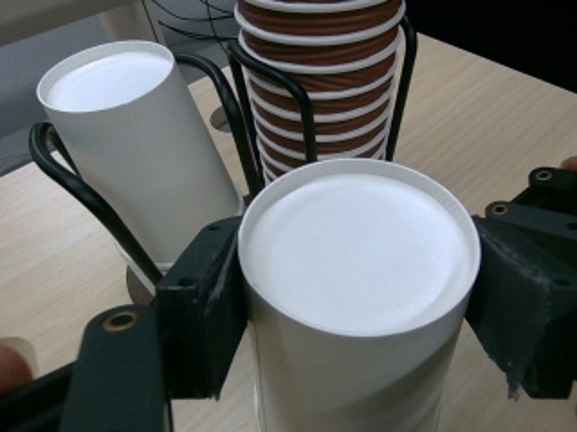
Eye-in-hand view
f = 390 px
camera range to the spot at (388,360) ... 75 mm
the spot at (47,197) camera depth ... 336 mm
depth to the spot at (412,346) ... 74 mm
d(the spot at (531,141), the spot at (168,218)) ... 302 mm
